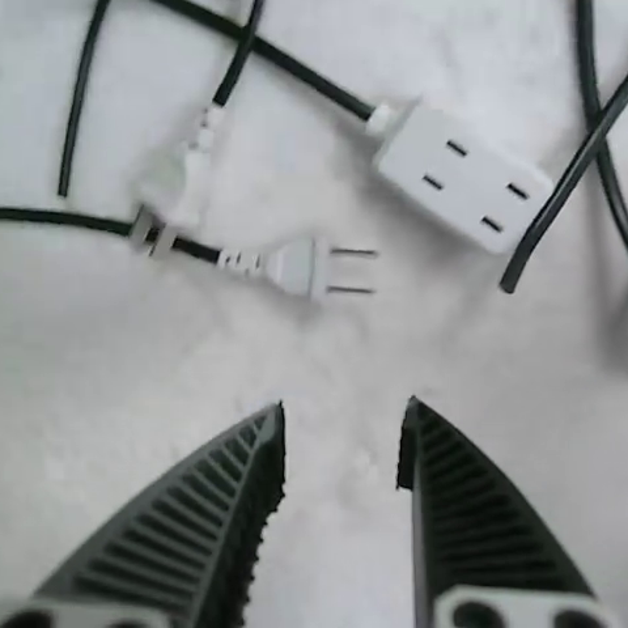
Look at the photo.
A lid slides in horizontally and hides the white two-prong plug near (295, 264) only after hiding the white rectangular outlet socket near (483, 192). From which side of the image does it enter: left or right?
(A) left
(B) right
(B) right
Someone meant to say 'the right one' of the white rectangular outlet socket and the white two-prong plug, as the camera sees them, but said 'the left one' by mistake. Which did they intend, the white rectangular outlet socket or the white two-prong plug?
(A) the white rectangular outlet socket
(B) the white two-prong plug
(A) the white rectangular outlet socket
